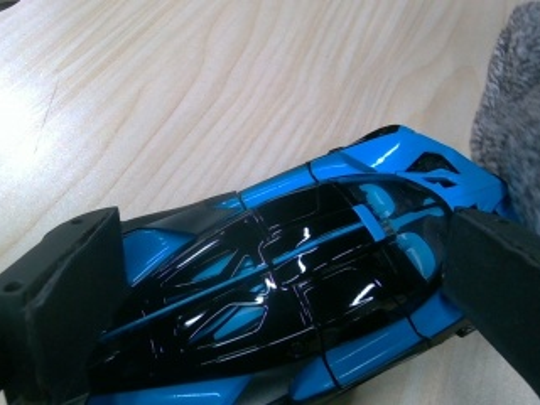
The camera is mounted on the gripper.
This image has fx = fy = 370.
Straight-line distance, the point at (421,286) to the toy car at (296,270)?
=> About 3.2cm
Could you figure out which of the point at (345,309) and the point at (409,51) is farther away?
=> The point at (409,51)
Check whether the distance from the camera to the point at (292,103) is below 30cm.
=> Yes
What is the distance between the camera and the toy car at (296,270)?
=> About 9.5cm
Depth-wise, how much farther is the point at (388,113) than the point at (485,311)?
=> About 9.1cm
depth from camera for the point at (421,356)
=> About 11.5cm
